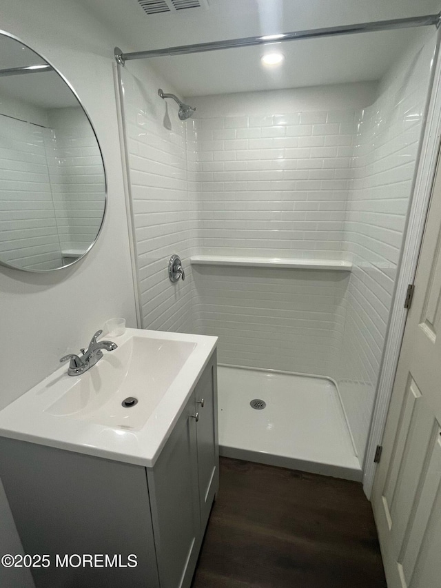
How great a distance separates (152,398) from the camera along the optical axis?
110 cm

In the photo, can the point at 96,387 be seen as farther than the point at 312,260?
No

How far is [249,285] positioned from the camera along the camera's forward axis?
7.43 ft

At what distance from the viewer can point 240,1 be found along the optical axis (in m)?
1.06

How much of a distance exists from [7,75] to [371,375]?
1857mm

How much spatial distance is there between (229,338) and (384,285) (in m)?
1.43

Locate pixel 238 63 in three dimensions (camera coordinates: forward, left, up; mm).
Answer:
(1512, -102, 1286)

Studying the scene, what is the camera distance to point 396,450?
1136mm

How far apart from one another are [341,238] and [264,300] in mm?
749

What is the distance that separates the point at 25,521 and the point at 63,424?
428 mm

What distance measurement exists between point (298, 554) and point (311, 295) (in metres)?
1.53

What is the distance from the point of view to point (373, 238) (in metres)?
1.50

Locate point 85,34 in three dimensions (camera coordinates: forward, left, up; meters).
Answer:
(1.05, 0.53, 1.01)

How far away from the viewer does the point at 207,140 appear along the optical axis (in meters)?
2.08

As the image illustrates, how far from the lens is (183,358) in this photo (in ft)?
3.94

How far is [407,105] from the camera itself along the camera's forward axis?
3.93 ft

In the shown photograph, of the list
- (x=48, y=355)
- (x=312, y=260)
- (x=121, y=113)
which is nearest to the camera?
(x=48, y=355)

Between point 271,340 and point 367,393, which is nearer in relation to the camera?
point 367,393

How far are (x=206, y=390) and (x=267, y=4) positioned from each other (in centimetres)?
158

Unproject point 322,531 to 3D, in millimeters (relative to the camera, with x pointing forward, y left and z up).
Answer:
(1305, -489, -1140)

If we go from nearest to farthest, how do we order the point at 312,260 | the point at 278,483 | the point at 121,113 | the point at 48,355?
the point at 48,355 < the point at 121,113 < the point at 278,483 < the point at 312,260

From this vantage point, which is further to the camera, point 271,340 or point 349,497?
point 271,340

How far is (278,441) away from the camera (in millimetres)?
1722
